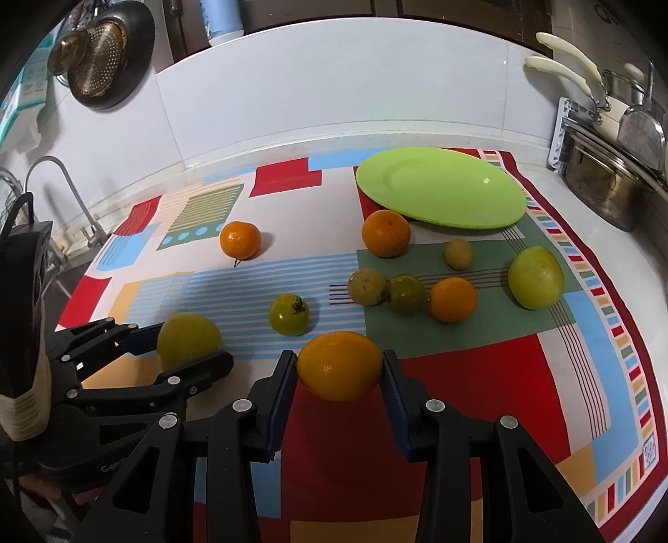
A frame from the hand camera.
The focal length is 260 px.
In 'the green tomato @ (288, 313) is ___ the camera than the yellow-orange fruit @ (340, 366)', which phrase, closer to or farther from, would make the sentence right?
farther from
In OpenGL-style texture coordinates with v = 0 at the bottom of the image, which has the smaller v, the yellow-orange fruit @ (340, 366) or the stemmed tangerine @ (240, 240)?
the yellow-orange fruit
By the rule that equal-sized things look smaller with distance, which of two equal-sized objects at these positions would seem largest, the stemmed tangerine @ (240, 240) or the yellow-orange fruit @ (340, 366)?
the yellow-orange fruit
